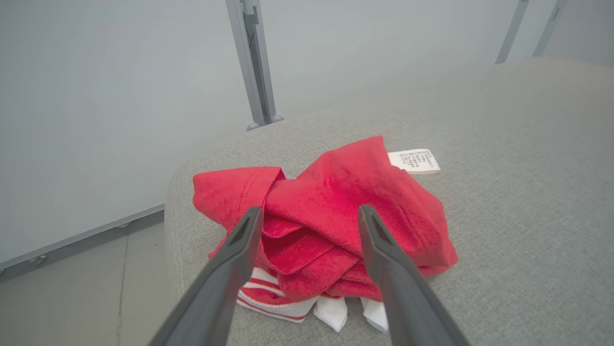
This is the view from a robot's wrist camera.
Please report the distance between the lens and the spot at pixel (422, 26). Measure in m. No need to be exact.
Approximately 0.70 m.
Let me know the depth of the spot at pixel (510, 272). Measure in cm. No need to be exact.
It's roughly 16 cm from the lens.
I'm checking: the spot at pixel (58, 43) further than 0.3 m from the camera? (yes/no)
yes
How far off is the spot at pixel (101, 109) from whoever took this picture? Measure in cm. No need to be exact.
Maybe 49 cm.
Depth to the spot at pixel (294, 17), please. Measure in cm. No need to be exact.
It's roughly 55 cm from the lens.
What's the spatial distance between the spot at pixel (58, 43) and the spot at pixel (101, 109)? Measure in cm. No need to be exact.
~13 cm
